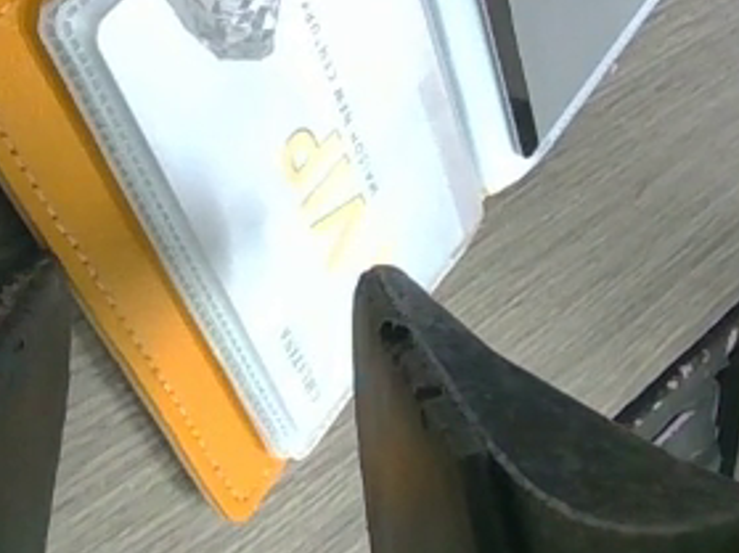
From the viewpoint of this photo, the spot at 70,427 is 162 millimetres away.
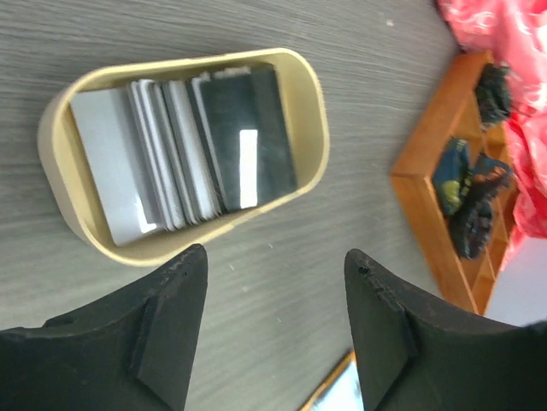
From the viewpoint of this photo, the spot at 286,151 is 256 millimetres away.
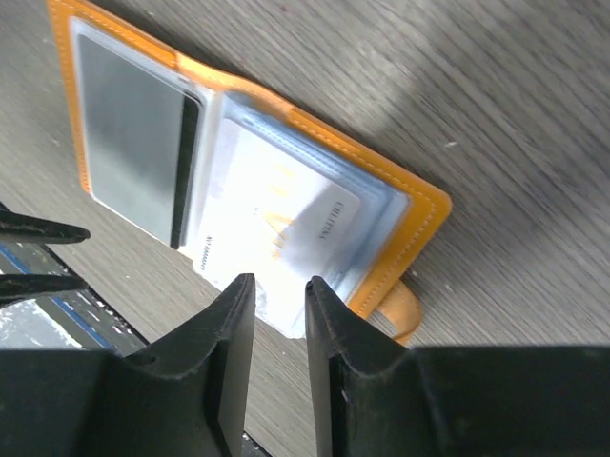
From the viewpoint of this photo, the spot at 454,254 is 137 millimetres away.
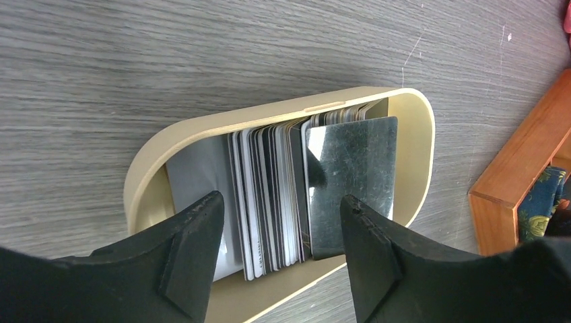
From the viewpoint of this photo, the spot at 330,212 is 167 millimetres away.
